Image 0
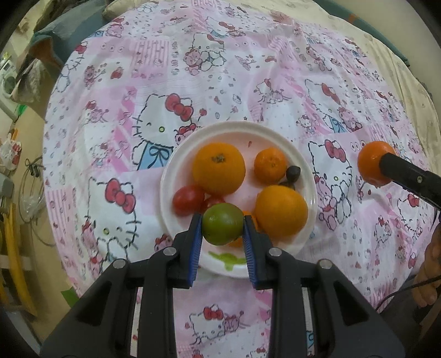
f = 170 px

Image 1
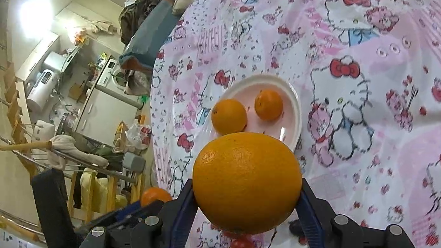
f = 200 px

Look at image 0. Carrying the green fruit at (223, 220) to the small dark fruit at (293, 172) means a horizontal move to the right in the frame.
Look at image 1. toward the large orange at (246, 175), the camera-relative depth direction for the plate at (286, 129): closer
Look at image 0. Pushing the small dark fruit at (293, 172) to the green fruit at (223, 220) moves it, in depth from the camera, closer
